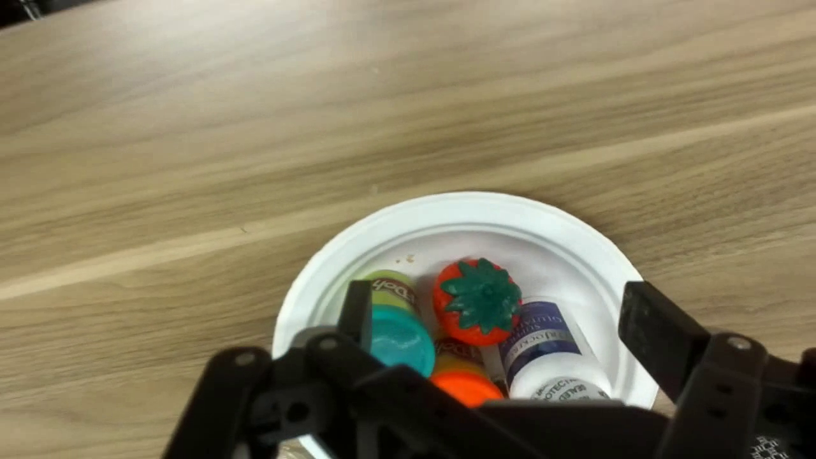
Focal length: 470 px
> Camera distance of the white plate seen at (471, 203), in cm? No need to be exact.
23 cm
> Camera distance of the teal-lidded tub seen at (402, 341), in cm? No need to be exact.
22 cm
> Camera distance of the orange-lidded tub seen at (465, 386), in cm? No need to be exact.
23 cm
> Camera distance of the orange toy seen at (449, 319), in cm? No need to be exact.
23 cm
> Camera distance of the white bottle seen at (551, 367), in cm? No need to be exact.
21 cm
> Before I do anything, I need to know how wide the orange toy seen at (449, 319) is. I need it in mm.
44 mm
